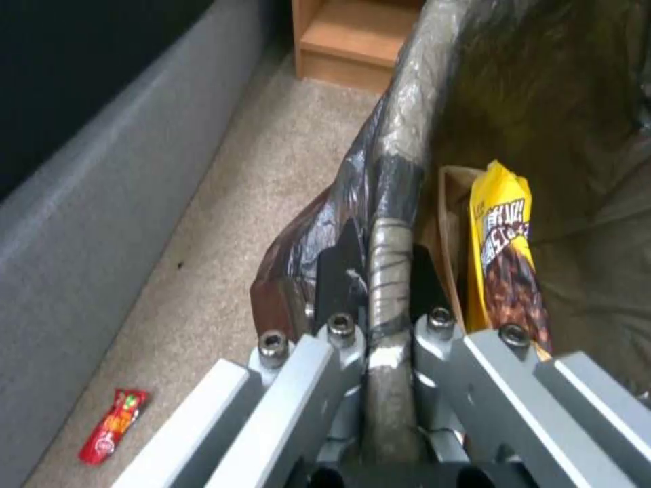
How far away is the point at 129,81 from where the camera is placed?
0.395 metres

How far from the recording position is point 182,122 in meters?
0.484

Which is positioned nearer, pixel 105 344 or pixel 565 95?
pixel 565 95

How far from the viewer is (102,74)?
0.360 meters

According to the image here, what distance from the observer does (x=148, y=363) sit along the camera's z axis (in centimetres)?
41.5

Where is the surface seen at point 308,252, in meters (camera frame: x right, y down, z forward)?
(-0.007, 0.002, 0.149)

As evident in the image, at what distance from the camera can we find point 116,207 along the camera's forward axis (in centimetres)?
38.8

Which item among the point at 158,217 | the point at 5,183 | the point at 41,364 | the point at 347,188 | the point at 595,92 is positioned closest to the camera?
the point at 347,188

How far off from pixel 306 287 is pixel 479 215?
0.419 ft

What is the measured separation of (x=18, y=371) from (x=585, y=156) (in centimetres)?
49.2

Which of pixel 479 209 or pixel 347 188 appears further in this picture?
pixel 479 209

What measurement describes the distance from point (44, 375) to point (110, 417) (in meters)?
0.074

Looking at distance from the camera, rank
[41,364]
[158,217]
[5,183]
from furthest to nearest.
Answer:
1. [158,217]
2. [41,364]
3. [5,183]

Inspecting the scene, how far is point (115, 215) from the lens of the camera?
38.7 centimetres

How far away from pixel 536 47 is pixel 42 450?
52.2 centimetres

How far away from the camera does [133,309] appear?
17.76 inches

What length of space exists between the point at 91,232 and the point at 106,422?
163mm

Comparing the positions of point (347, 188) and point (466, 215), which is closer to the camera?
point (347, 188)

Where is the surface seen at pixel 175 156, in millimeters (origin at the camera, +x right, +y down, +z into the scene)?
(-218, -97, 478)

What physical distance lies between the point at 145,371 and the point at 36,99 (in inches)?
9.80

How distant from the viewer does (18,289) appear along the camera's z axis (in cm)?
29.5

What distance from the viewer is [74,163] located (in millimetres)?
331

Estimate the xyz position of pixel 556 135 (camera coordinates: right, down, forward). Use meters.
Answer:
(0.149, -0.053, 0.210)
